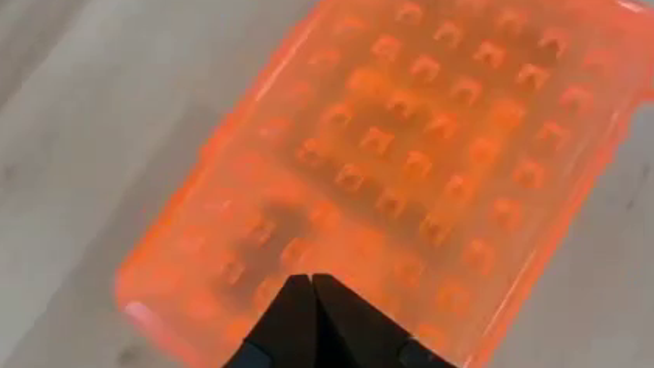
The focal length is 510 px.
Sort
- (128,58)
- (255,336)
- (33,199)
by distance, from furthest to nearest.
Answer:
(128,58) → (33,199) → (255,336)

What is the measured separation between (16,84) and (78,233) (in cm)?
10.3

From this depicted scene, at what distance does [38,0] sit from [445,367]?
1.073 ft

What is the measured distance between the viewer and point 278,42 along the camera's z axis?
277 mm

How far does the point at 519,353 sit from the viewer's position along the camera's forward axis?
0.22 meters

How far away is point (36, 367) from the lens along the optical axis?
0.22 metres

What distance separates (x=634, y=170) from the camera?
247 millimetres

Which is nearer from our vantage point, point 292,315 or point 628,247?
point 292,315

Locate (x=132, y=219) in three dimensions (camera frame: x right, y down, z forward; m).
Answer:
(-0.098, 0.018, 0.245)

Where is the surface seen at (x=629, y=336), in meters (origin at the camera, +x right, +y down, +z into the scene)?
(0.126, 0.064, 0.222)

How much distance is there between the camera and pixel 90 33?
0.28m

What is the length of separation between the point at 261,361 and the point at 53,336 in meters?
0.21

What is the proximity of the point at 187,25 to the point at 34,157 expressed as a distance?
11.2cm

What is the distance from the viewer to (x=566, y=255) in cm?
23.3

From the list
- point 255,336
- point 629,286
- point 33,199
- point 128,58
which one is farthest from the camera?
point 128,58

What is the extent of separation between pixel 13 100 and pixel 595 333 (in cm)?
31.7

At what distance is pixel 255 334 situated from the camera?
0.08 m

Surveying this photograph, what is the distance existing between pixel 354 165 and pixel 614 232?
0.402 ft

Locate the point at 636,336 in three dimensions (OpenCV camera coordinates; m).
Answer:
(0.129, 0.064, 0.222)

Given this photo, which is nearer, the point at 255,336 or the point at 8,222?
the point at 255,336

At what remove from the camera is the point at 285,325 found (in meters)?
0.08

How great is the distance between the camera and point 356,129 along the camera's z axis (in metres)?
0.21

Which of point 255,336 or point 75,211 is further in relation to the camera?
point 75,211
